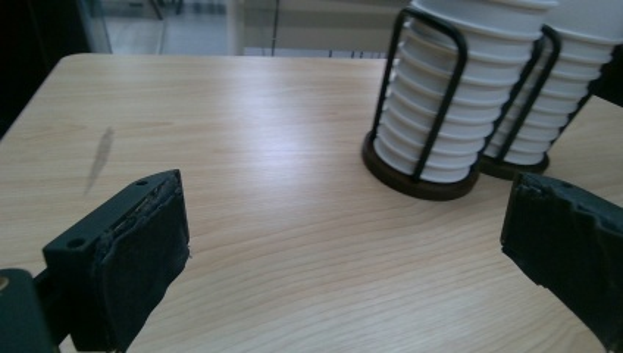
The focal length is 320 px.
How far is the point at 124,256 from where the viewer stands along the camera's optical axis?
63 mm

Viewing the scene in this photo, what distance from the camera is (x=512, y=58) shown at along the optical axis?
0.661 feet

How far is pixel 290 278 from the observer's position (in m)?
0.190

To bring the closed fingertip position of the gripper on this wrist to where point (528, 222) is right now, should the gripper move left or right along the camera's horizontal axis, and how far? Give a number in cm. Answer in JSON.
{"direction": "right", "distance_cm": 4.7}

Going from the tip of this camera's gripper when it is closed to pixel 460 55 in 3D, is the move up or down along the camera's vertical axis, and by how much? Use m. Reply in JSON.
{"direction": "up", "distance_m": 0.075}

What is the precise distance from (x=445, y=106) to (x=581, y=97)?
0.151m

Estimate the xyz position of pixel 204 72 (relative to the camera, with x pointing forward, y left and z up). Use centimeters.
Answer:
(41.5, 13.9, 13.6)

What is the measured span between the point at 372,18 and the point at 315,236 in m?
1.669

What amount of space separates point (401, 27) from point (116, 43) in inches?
102.55

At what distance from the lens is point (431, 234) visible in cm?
23.3

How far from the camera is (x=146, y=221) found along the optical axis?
0.232 ft

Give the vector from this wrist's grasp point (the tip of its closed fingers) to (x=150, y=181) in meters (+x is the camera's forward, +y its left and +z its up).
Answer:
(-0.030, 0.051, 0.001)

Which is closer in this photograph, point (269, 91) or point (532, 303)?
point (532, 303)

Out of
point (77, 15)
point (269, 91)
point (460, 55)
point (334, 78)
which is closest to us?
point (460, 55)

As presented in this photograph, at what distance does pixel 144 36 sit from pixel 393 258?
2799 millimetres

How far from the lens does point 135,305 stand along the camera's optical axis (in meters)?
0.066

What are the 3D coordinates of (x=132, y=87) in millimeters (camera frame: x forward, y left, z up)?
(360, 203, 101)

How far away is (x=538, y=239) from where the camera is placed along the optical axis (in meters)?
0.080

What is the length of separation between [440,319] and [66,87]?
415mm

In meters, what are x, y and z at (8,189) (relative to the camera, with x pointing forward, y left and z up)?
(0.220, 0.211, -0.008)

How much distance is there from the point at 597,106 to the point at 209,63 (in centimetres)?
60.0

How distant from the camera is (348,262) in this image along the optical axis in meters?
0.205

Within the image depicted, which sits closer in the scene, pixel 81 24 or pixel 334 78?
pixel 334 78

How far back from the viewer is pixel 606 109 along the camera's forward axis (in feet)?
1.627

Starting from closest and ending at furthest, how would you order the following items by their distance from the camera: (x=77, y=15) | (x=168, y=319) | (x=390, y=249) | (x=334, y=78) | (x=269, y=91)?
(x=168, y=319) < (x=390, y=249) < (x=269, y=91) < (x=334, y=78) < (x=77, y=15)

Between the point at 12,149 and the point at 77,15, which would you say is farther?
the point at 77,15

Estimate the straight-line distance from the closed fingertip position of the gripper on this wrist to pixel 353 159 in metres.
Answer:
0.189
